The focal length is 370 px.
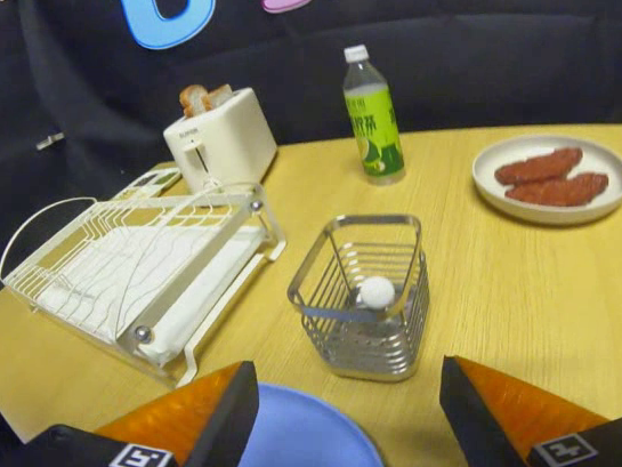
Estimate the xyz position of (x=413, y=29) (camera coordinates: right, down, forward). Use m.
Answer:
(0.176, -0.421, 0.559)

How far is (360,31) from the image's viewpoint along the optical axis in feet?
1.934

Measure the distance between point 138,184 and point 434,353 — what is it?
2.425ft

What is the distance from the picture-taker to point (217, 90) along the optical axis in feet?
1.865

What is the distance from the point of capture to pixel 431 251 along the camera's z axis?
1.117 feet

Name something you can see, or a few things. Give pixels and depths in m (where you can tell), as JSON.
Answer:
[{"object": "white dish rack", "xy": [140, 272], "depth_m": 0.463}, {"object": "green-labelled bottle", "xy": [371, 119], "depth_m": 0.437}, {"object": "wire basket", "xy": [363, 294]}, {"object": "wooden table", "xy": [590, 305], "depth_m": 0.216}, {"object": "white toaster", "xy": [220, 137], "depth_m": 0.512}]

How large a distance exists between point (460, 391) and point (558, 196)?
311 mm

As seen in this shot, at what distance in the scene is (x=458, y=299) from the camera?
0.908ft

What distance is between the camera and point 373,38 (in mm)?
591

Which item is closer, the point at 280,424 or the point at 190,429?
the point at 190,429

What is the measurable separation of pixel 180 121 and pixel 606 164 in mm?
596

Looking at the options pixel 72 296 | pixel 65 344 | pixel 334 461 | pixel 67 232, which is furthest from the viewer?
pixel 67 232

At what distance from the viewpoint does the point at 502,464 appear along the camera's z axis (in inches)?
2.75

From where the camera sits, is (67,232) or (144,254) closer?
(144,254)

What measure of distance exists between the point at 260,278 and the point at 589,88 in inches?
27.33

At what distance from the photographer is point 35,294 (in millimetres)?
521

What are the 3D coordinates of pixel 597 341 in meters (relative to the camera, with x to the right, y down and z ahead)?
(0.190, 0.088, 0.188)

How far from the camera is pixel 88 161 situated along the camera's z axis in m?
0.951
